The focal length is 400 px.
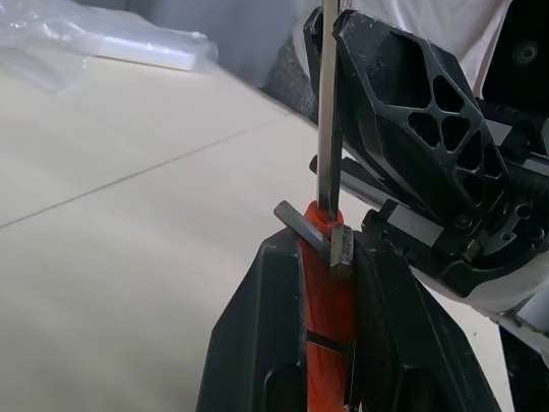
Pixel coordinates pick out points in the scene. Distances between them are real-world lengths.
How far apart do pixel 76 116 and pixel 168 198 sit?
0.14m

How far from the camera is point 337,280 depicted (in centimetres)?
8.5

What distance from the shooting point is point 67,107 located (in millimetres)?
399

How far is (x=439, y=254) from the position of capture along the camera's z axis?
0.12 metres

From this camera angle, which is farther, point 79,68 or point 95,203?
point 79,68

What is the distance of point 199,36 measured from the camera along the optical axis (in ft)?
2.41

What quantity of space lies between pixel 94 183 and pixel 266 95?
20.85 inches

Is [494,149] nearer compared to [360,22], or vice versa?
[360,22]

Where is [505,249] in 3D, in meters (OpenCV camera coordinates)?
(0.068, 0.013, 0.114)

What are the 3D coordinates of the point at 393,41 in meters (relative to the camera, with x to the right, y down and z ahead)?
(0.024, -0.033, 0.079)

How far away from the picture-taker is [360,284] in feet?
0.26

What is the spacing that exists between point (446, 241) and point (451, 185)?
26mm

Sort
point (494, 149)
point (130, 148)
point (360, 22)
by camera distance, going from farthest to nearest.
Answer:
point (130, 148) → point (494, 149) → point (360, 22)

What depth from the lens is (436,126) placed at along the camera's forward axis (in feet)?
0.28

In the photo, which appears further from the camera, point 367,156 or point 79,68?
point 79,68

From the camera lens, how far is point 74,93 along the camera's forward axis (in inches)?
16.86

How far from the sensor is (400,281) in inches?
2.79

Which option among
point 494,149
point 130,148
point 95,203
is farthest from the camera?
point 130,148

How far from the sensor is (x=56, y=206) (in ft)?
0.93

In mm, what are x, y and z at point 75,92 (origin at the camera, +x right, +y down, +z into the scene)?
(-212, -122, 431)

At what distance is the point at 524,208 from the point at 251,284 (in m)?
0.09

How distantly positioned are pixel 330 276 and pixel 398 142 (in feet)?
0.10

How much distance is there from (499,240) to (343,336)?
0.203 feet
